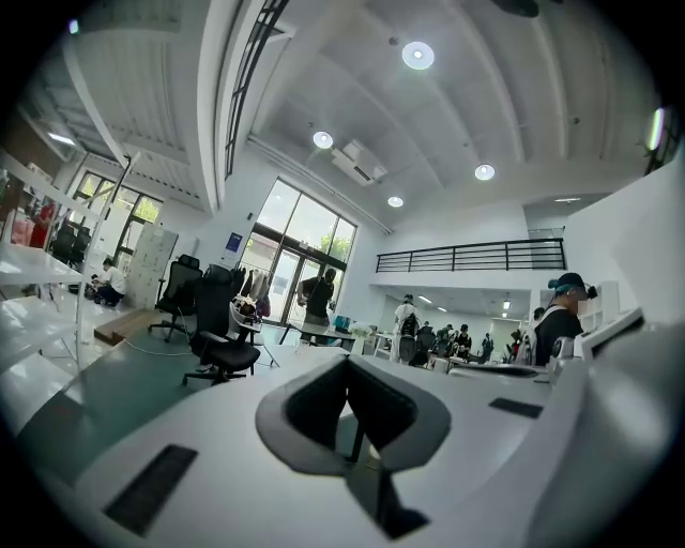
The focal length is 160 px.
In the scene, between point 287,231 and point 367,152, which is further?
point 287,231

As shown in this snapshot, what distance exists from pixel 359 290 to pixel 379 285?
2.717 feet

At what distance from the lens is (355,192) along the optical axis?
221.31 inches

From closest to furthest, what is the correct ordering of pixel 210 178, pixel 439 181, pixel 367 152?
pixel 210 178 < pixel 367 152 < pixel 439 181

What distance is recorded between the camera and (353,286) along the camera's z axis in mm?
5892

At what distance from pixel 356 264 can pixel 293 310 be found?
2785 millimetres

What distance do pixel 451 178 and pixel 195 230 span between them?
7.61 m

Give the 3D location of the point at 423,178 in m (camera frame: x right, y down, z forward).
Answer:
(2.762, -3.323, 4.737)

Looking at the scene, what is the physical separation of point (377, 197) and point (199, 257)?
641.3 centimetres

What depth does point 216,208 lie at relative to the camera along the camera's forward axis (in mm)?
3197

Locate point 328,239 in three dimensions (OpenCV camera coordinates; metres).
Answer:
(-0.510, -1.255, 5.577)

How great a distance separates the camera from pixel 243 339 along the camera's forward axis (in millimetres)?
1468

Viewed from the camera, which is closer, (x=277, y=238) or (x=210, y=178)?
(x=210, y=178)

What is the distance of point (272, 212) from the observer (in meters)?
4.40

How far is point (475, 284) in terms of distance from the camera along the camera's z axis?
3.54 metres

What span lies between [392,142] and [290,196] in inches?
138.79

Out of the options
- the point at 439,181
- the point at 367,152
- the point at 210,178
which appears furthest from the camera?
the point at 439,181

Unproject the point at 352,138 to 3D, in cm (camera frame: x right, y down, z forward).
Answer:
(28.7, -390.7, 382.4)

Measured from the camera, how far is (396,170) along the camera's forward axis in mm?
4809

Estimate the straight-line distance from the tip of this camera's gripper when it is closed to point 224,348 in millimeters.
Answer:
1579

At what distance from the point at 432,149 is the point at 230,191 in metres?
5.78

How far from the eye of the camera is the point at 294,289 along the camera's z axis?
4.81m

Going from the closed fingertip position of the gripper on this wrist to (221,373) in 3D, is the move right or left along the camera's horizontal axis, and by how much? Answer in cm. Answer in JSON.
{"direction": "left", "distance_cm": 110.0}

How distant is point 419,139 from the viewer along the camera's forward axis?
354.3 cm

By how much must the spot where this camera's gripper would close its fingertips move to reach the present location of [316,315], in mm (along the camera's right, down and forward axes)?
(-453, 629, 2564)

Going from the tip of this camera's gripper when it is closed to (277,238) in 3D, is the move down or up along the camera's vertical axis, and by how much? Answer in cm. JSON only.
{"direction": "up", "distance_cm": 113.1}
